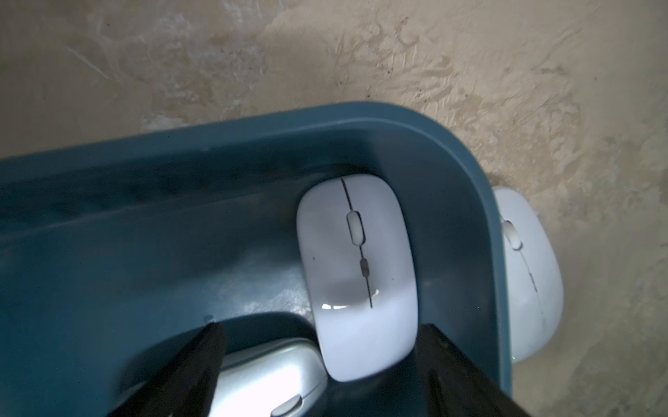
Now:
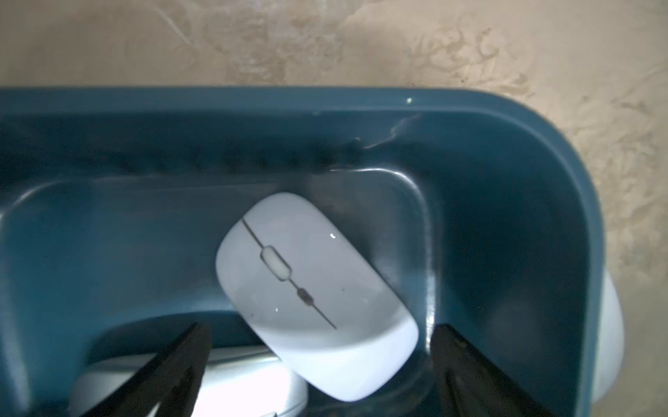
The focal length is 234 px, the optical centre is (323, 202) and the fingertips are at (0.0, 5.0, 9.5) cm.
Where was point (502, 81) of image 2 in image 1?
[427, 66]
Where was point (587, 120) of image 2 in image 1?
[512, 90]
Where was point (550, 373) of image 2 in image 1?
[481, 335]
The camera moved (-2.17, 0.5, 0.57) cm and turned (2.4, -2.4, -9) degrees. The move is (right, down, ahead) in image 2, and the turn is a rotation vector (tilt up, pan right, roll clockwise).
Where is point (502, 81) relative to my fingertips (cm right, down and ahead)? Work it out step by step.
Same point in image 1: (427, 66)
Lens distortion: small
With the camera's turn undone = (427, 66) rotated by (-2.4, 2.4, 9) degrees = (456, 95)
Disparity in x = 456 - 502 = -46 px
Pixels from centre = 456 - 323 = 133 px
Depth = (focal length * move right - pixels from centre * move ahead) / disparity = (234 * (-2.17) - 133 * 0.57) / (-46) = (-507.78 - 75.81) / (-46) = -583.59 / (-46) = 12.7 cm
Right of the camera ≈ 9.8 cm
Down from the camera ≈ -6.1 cm
Offset = (right, down, depth) - fingertips = (9.8, -6.1, 12.7) - (0.0, 5.0, 9.5) = (9.8, -11.1, 3.2) cm
Between the fingers? no
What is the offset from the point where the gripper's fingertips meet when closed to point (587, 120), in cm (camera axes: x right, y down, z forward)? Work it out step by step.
Same point in image 1: (512, 90)
Lens distortion: small
With the camera's turn undone = (512, 90) rotated by (-2.4, 2.4, 9) degrees = (540, 130)
Disparity in x = 540 - 587 = -47 px
Pixels from centre = 540 - 323 = 217 px
Depth = (focal length * move right - pixels from centre * move ahead) / disparity = (234 * (-2.17) - 217 * 0.57) / (-47) = (-507.78 - 123.69) / (-47) = -631.47 / (-47) = 13.4 cm
Right of the camera ≈ 15.2 cm
Down from the camera ≈ -4.4 cm
Offset = (right, down, depth) - fingertips = (15.2, -4.4, 13.4) - (0.0, 5.0, 9.5) = (15.2, -9.4, 3.9) cm
Between the fingers? no
